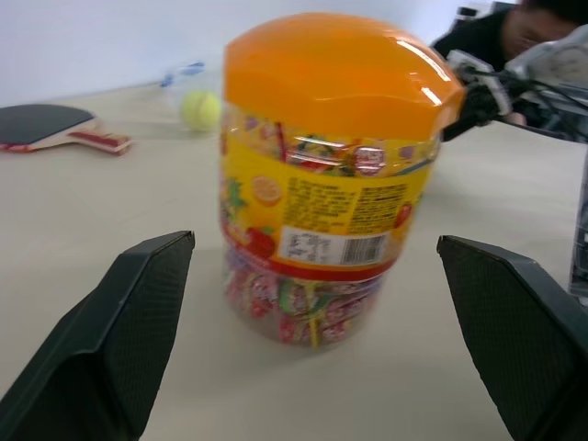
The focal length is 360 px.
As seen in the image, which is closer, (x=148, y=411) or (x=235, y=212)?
(x=148, y=411)

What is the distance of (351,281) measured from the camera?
0.637ft

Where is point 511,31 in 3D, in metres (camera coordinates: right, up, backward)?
(0.567, 0.498, -0.931)

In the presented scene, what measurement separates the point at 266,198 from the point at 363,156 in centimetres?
4.7

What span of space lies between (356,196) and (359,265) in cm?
4.6

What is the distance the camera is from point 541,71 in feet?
1.31

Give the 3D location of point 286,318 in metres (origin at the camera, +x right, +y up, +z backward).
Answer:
(-0.005, -0.058, -0.216)

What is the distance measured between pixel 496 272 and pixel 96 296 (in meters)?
0.08

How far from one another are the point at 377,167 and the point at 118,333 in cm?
11.7

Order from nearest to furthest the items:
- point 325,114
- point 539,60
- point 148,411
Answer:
1. point 148,411
2. point 325,114
3. point 539,60

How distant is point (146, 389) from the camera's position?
0.07 metres

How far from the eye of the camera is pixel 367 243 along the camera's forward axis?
0.17 meters

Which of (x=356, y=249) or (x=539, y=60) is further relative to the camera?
(x=539, y=60)

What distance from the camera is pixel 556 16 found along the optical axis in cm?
84.6

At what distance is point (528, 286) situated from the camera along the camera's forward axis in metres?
0.07

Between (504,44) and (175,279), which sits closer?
(175,279)

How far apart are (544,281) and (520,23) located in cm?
112.9

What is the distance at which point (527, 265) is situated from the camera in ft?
0.24

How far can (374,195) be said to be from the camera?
0.513ft

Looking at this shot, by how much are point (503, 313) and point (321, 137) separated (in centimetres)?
9.2

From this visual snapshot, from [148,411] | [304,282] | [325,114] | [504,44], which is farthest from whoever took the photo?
[504,44]

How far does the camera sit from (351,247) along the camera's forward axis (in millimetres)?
174

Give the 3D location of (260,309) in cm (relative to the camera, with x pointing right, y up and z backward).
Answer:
(-2.0, -5.3, -21.8)
